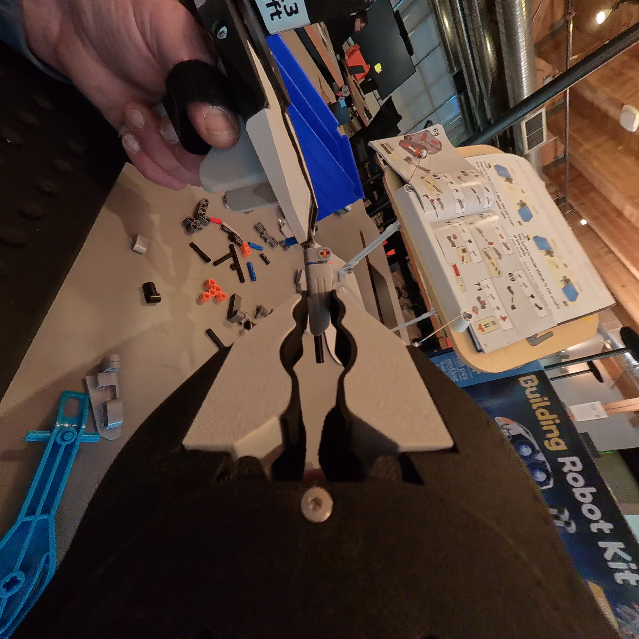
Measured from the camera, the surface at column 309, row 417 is 299 mm away.
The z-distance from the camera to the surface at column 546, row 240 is 403 mm.
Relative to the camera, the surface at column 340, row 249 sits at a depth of 580 mm.
